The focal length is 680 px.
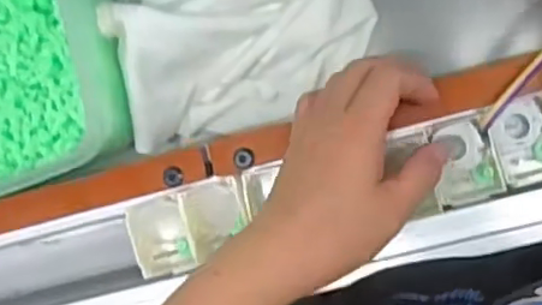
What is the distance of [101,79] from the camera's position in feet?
1.612

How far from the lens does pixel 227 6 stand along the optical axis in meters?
0.503

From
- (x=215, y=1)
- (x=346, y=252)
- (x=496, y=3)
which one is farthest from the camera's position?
(x=496, y=3)

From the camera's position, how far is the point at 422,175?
33.2 centimetres

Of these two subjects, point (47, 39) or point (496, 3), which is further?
point (496, 3)

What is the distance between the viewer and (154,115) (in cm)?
52.3

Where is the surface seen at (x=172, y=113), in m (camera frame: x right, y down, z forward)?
(-0.076, -0.031, 0.533)

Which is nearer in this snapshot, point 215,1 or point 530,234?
point 530,234

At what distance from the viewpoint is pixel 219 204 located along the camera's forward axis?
1.331 feet

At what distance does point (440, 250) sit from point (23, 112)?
1.055 ft

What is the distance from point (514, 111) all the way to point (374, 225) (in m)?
0.108

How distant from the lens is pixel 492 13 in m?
0.937

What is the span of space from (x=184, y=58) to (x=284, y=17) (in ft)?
0.265

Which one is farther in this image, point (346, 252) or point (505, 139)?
point (505, 139)

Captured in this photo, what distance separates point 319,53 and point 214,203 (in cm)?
16.2

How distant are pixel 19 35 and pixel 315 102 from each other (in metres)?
0.272

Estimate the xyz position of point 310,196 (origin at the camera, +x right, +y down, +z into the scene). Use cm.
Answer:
(2.0, 2.1, 33.3)

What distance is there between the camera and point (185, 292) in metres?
0.346

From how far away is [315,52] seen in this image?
504mm

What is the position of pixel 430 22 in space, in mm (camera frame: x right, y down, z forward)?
(235, -192, 978)

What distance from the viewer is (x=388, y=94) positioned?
0.331 m

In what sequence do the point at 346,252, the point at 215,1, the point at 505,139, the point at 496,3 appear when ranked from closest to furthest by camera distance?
the point at 346,252 → the point at 505,139 → the point at 215,1 → the point at 496,3

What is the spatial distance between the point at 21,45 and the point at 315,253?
315mm
